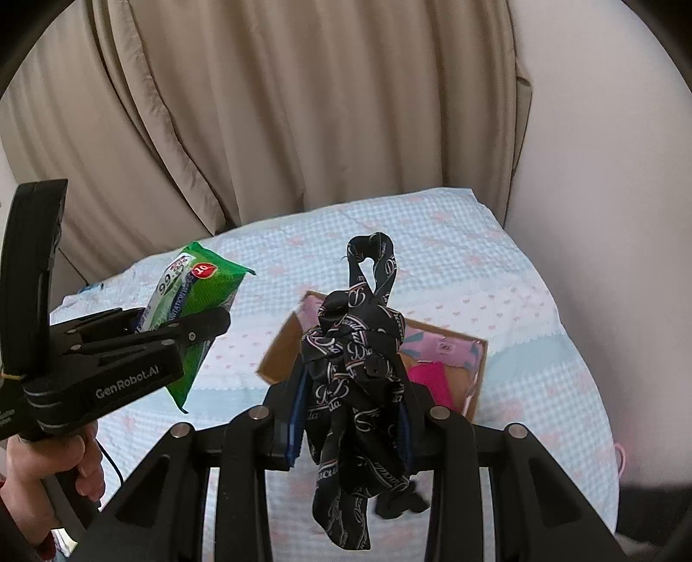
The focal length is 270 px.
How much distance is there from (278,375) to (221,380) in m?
0.17

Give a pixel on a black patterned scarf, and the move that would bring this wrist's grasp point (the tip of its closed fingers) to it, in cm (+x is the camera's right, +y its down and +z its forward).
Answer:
(354,367), offset (0.2, -1.1, -3.9)

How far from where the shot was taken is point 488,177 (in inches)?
30.44

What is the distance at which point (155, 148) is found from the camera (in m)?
0.61

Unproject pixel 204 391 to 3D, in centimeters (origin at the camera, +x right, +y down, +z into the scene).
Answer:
(-29.9, 20.3, 47.3)

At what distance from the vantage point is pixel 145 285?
0.76 metres

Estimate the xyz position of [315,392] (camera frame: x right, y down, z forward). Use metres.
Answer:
(-0.012, 0.038, 0.097)

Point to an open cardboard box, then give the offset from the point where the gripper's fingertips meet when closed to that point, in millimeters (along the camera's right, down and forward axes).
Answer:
[478,371], offset (176, 67, 190)

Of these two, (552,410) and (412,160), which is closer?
(552,410)

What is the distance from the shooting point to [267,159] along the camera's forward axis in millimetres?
724

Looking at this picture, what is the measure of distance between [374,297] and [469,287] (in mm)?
473

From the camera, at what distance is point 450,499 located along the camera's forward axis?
43 millimetres

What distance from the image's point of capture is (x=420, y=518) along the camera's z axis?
269mm

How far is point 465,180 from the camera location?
806 mm

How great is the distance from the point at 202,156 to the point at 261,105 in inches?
10.58

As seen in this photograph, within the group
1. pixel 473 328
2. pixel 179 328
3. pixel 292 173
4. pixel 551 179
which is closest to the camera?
pixel 179 328

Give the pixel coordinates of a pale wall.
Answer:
[606,173]

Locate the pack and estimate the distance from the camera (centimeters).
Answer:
[194, 298], 14.3 centimeters

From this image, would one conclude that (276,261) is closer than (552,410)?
No

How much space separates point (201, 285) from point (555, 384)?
0.53 meters

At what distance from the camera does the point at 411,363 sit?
436 mm
